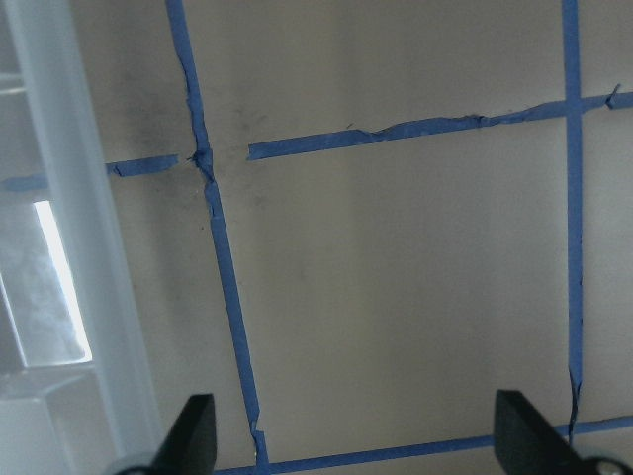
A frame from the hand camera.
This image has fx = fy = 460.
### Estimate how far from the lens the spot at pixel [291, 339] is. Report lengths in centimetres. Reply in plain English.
Around 32.7 cm.

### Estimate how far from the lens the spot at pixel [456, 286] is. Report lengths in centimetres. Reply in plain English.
Around 31.9 cm.

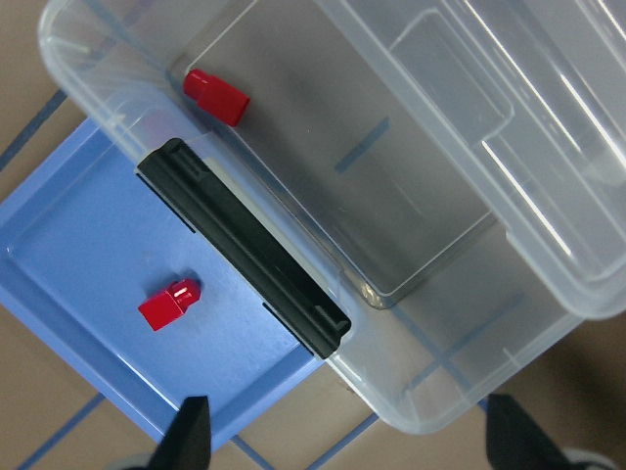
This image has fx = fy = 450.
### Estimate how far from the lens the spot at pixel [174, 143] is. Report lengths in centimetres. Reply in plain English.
Around 28.7 cm.

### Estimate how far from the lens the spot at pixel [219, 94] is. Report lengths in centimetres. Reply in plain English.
Around 40.2 cm.

